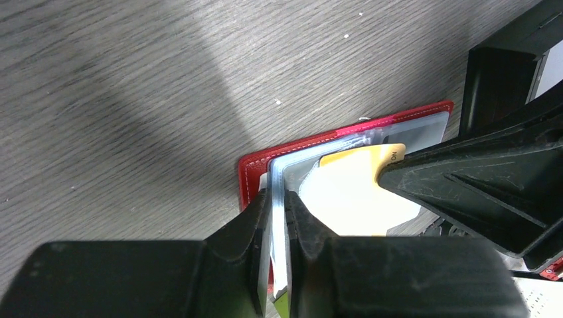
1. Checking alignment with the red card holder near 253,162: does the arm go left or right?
Left.
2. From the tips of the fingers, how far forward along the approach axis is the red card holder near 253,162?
5 mm.
